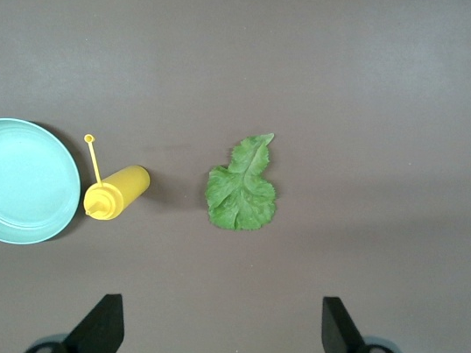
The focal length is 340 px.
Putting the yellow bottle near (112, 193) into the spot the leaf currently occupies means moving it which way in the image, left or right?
right
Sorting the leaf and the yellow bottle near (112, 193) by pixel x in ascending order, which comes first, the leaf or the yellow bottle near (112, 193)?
the yellow bottle
